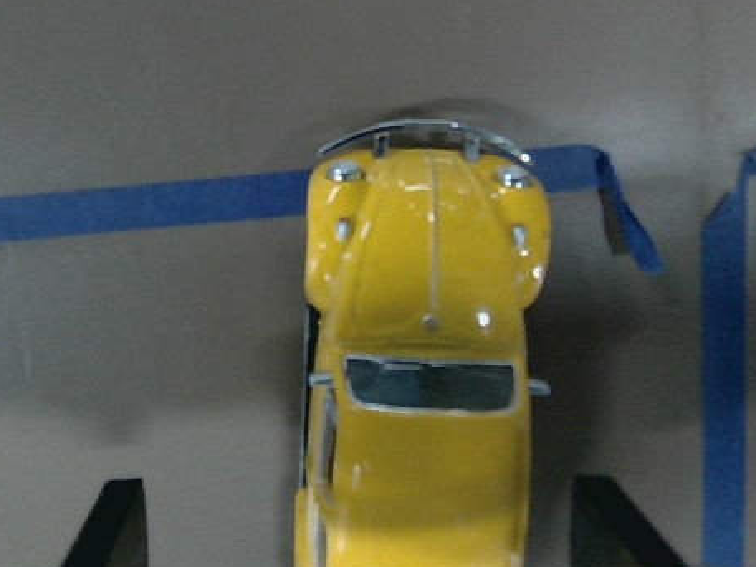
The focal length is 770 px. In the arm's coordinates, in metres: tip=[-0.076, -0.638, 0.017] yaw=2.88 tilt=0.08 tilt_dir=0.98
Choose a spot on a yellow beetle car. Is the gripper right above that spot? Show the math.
Yellow beetle car: pixel (429, 219)
Going straight down, the gripper lands at: (362, 495)
Error right in the picture: about 0.013 m
Error up in the picture: about 0.060 m
Picture right, in the arm's axes = (cos(yaw), sin(yaw)) = (cos(2.88), sin(2.88)) = (-0.966, 0.259)
Picture up, in the arm's axes = (-sin(yaw), cos(yaw)) = (-0.259, -0.966)
Move = error right * picture right + error up * picture up = 0.013 * (-0.966, 0.259) + 0.060 * (-0.259, -0.966) = (-0.028, -0.055) m
New position = tip + move = (-0.076, -0.638) + (-0.028, -0.055) = (-0.104, -0.693) m
Distance to move = sqrt((-0.028)^2 + (-0.055)^2) = 0.062 m
Lined up (within 0.02 m)? 0.062 >= 0.02, so no
